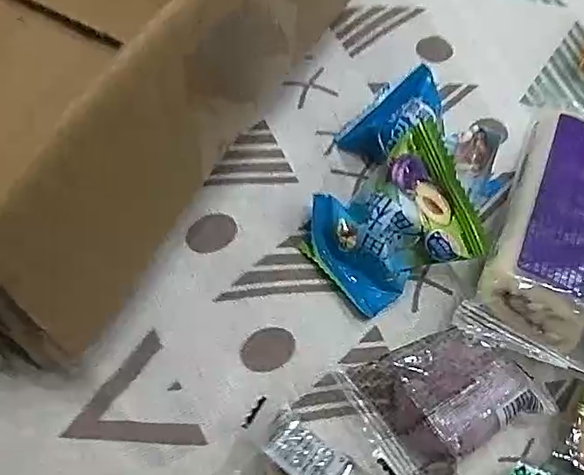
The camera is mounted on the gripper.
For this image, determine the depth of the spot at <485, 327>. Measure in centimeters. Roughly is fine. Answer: 19
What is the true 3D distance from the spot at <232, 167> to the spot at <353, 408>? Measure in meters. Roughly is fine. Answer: 0.10
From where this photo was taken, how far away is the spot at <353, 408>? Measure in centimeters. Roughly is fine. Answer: 19
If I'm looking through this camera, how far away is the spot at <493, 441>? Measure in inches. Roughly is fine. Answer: 8
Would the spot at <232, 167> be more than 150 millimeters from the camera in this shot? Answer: Yes.
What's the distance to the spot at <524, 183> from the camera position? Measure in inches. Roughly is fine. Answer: 9
